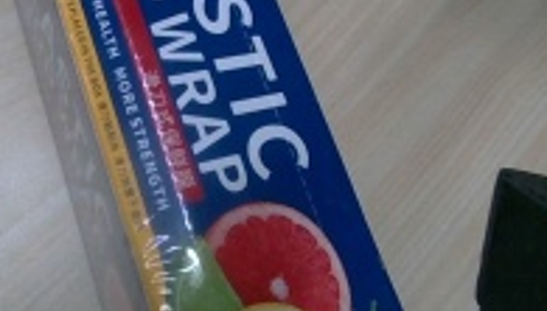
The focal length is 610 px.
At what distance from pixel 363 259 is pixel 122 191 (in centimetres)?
5.2

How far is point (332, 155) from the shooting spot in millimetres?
137

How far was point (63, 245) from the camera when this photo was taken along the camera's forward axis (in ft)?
0.52

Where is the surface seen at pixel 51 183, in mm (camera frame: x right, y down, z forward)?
(-62, 8, 162)

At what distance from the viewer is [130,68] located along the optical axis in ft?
0.40

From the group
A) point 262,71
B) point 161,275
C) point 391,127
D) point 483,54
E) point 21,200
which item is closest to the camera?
point 161,275

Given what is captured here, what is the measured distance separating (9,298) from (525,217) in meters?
0.12

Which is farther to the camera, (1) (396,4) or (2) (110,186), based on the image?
(1) (396,4)

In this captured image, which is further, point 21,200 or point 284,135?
point 21,200

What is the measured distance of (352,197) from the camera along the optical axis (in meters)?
0.14

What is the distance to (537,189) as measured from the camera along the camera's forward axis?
0.09 meters

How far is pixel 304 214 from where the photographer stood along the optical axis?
0.13m

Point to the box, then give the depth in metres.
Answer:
(211, 169), 0.123 metres

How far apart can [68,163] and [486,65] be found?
6.08 inches

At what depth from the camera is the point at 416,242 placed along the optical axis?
0.660 feet

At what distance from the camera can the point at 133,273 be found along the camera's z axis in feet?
0.39

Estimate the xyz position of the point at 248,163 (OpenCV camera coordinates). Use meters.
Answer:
(-0.006, 0.002, 0.127)
